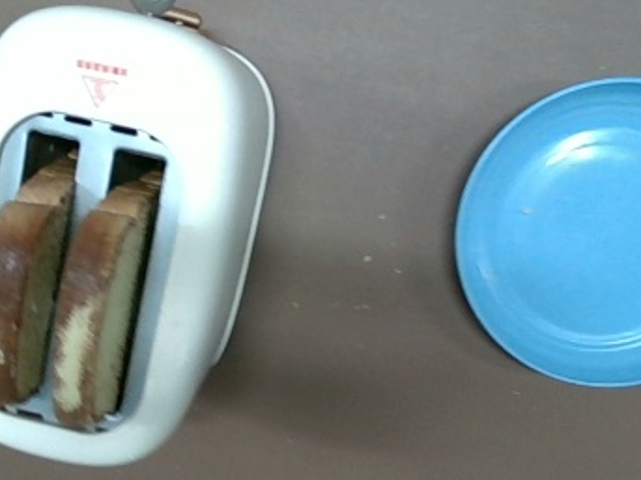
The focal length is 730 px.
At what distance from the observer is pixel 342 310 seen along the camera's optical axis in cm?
50.2

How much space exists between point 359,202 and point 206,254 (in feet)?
0.58

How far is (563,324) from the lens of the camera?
0.50 metres

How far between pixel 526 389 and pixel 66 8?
38.3 centimetres

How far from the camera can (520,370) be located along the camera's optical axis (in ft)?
1.67

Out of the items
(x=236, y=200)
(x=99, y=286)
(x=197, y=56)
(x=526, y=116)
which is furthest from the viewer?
(x=526, y=116)

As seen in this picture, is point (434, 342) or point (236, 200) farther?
point (434, 342)

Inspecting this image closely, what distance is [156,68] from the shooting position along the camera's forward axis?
1.042ft

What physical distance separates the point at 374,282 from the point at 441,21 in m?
0.18

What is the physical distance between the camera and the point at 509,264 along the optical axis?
1.604 feet

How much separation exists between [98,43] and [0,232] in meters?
0.10

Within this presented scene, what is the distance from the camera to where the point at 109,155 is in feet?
1.08

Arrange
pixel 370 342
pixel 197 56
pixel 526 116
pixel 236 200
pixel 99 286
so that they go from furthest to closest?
1. pixel 370 342
2. pixel 526 116
3. pixel 236 200
4. pixel 197 56
5. pixel 99 286

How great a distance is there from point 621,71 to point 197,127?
0.977ft

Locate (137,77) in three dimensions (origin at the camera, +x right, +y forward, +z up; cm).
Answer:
(-8.2, 31.7, 7.2)

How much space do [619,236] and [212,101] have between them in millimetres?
300

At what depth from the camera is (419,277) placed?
1.636 feet

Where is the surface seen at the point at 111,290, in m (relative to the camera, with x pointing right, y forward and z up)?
(-0.086, 0.293, -0.021)

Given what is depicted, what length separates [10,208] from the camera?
11.38 inches

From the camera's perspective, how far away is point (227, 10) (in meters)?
0.47

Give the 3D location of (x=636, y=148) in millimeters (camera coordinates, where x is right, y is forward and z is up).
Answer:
(201, 476, 59)

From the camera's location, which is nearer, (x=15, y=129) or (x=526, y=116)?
(x=15, y=129)
